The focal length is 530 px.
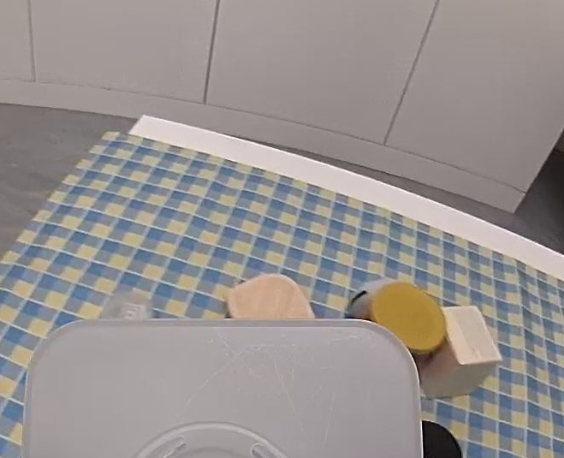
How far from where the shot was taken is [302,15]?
113.1 cm

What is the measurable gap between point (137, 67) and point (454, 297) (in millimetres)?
1044

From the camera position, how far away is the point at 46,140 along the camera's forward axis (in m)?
1.219

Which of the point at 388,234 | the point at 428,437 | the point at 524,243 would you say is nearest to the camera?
the point at 428,437

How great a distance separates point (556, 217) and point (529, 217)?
5.50 inches

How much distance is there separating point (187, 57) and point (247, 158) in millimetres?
791

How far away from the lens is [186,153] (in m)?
0.525

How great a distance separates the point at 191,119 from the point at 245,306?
1042 millimetres

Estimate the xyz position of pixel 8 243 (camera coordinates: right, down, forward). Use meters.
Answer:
(-0.550, 0.013, 0.966)

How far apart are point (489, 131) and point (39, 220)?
1.156 m

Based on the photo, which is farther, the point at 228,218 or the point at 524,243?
the point at 524,243

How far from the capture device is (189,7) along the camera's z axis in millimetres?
1130

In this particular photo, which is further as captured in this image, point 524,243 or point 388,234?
point 524,243

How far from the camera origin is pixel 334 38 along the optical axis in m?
1.164

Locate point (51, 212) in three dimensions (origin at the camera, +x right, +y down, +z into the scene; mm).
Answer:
(-199, -20, 430)

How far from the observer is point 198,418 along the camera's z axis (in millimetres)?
93

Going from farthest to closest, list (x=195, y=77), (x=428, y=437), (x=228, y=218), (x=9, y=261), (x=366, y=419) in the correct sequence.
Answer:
(x=195, y=77) → (x=228, y=218) → (x=9, y=261) → (x=428, y=437) → (x=366, y=419)

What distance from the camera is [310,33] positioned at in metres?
1.158

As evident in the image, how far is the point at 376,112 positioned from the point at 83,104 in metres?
0.758

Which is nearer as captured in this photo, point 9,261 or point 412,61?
point 9,261

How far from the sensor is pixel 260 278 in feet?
1.320

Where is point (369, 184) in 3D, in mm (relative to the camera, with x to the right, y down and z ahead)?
(93, -49, 556)

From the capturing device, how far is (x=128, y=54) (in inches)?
48.02
